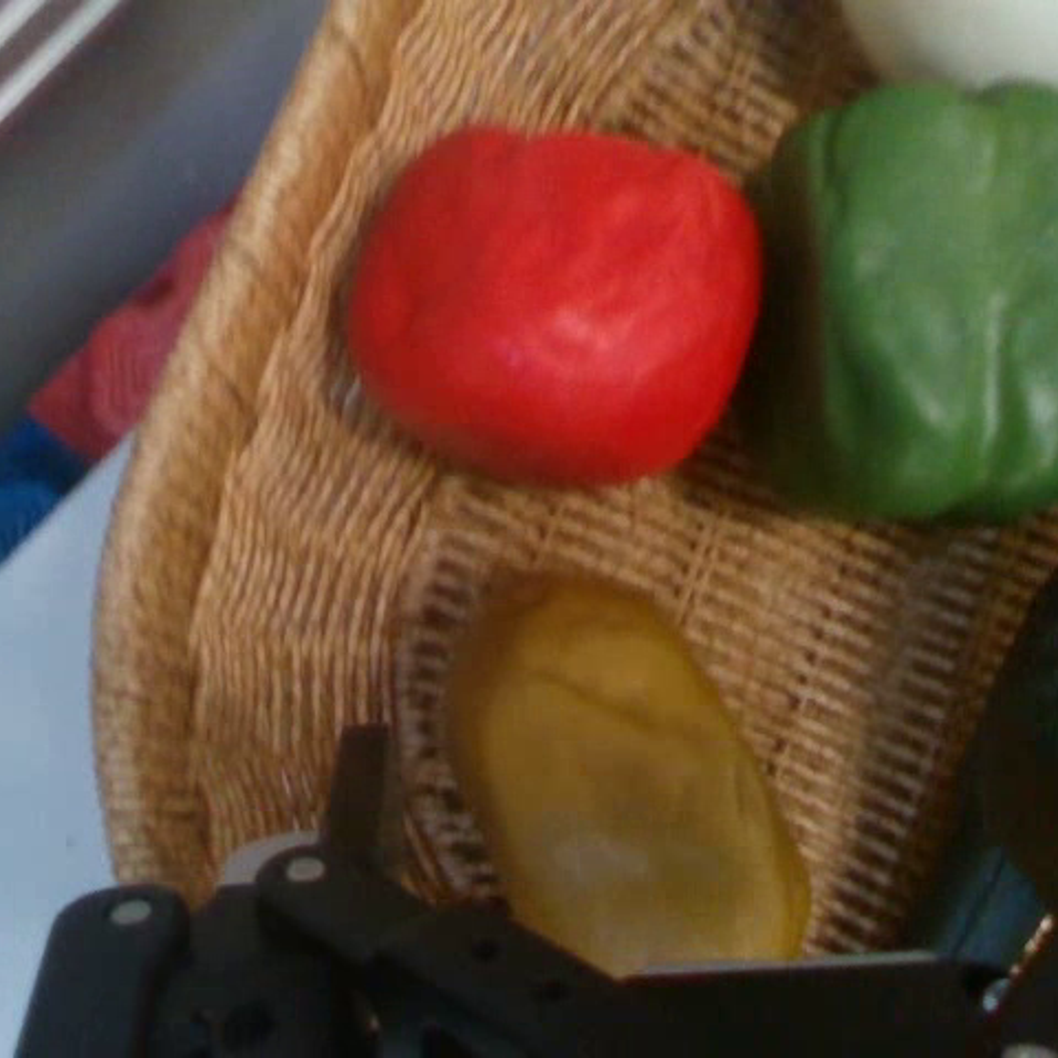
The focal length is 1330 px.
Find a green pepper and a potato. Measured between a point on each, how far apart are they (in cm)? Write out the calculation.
Green pepper: at (955, 298), depth ~ 23.1 cm
Potato: at (627, 772), depth ~ 21.6 cm
Difference across the image ~ 9.8 cm
Depth difference = 23.1 - 21.6 = 1.5 cm
Straight-line distance = sqrt(difference across the image**2 + depth difference**2) = sqrt(9.8**2 + 1.5**2) = 9.9 cm
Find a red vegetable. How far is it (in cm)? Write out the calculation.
Position in the image: (552, 298)
Opposite edges: (357, 265), (745, 348)
Size in the image = sqrt((745 - 357)**2 + (348 - 265)**2) = 397 px
Actual size ~ 7.4 cm
Distance = focal length * actual size / size in the image = 1330 * 7.4 / 397 = 24.8 cm
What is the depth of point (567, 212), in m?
0.234
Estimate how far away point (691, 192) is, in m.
0.239
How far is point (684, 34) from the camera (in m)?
0.309
